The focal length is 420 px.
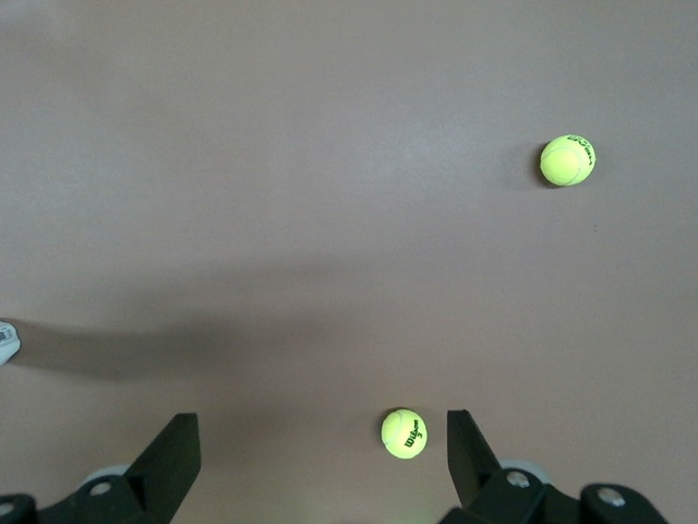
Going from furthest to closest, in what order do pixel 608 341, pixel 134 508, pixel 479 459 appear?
pixel 608 341 > pixel 479 459 > pixel 134 508

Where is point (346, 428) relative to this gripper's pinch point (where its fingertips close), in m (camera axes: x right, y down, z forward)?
(0.002, 0.203, 0.508)

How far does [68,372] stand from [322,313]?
0.42m

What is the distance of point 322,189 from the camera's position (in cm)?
61.2

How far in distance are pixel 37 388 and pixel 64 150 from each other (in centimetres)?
38.1

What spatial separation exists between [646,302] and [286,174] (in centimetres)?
56.8

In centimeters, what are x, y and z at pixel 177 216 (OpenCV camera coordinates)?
(-25.8, -7.0, 62.3)

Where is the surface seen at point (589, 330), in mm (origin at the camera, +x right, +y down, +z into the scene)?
(360, 101, 635)

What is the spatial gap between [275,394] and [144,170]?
39.1 centimetres

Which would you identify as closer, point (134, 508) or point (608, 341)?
point (134, 508)

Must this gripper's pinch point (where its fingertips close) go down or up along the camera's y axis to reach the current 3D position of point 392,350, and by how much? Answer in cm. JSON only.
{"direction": "down", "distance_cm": 7.4}

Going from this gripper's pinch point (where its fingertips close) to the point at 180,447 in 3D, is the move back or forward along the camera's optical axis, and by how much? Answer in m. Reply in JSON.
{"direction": "back", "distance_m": 0.031}

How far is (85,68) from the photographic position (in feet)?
1.94

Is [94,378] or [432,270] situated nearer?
[432,270]

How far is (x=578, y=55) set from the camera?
1.879 ft

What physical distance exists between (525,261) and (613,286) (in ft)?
0.46

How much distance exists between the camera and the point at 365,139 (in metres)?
0.60

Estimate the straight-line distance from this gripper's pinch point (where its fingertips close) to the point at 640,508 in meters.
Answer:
0.10

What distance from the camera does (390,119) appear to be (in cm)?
59.3

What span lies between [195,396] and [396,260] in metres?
0.38

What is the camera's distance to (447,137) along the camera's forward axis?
0.59 metres

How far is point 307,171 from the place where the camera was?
60.8 centimetres

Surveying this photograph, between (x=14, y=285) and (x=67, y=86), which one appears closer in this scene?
(x=67, y=86)

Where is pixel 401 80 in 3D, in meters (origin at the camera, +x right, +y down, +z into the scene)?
(0.070, -0.255, 0.584)

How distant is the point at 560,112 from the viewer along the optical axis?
1.922 feet

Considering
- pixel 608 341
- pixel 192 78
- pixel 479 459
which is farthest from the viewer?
pixel 608 341

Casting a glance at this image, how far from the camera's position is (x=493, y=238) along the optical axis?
2.024 feet
